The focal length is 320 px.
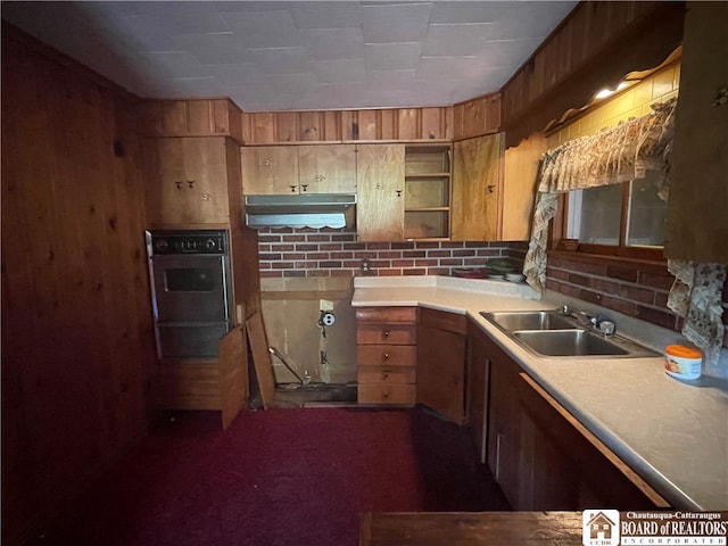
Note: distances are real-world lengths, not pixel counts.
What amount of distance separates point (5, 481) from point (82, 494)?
48cm

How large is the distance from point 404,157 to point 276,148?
1.00 m

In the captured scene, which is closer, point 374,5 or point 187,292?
point 374,5

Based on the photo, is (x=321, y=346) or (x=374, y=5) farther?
(x=321, y=346)

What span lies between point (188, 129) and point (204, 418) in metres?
2.12

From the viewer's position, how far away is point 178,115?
225 centimetres

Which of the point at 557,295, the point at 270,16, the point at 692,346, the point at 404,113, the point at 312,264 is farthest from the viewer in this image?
the point at 312,264

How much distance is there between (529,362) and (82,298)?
2.24 m

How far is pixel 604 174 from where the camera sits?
1498 mm

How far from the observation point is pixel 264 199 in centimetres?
256

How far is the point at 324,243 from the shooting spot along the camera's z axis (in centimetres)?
284

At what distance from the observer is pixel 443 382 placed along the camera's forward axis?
2270 millimetres

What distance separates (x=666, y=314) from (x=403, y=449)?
1548 mm

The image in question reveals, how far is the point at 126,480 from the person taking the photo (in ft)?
6.01

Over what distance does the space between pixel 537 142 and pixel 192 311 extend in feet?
8.90

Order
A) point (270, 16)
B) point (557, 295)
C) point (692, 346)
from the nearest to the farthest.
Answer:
point (692, 346), point (270, 16), point (557, 295)

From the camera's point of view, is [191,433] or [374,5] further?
[191,433]

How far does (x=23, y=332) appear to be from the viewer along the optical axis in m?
1.43

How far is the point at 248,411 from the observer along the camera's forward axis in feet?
8.23

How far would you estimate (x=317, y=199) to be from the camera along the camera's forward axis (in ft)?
8.27

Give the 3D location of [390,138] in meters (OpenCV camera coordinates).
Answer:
(0.20, -1.03, 2.46)

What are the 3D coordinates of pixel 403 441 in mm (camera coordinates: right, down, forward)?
(258, 1110, 2109)

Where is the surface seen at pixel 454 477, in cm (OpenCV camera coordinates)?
(51, 115, 181)
